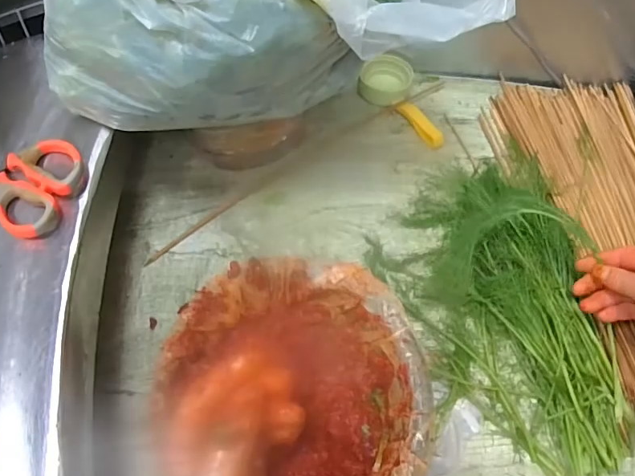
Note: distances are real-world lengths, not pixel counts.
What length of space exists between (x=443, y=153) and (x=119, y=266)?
0.35 meters

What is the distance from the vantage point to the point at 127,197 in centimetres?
50.3

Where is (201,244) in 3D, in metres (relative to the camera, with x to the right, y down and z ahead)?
(-0.115, 0.003, 0.474)

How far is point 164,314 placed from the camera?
443 millimetres

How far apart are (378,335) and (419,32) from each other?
0.23m

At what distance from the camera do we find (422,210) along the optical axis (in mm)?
478

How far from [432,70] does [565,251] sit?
11.17 inches

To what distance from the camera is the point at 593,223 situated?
17.79 inches

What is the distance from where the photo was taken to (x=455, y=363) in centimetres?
39.7

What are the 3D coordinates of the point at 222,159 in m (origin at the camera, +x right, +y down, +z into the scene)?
(-0.103, -0.081, 0.506)

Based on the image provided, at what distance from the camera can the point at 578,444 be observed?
34.9 cm

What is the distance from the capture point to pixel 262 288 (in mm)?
388

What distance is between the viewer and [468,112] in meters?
0.54

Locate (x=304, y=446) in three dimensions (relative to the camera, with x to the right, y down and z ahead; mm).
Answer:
(-17, 155, 354)

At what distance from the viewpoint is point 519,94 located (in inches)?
21.51

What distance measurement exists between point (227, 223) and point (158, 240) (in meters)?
0.07
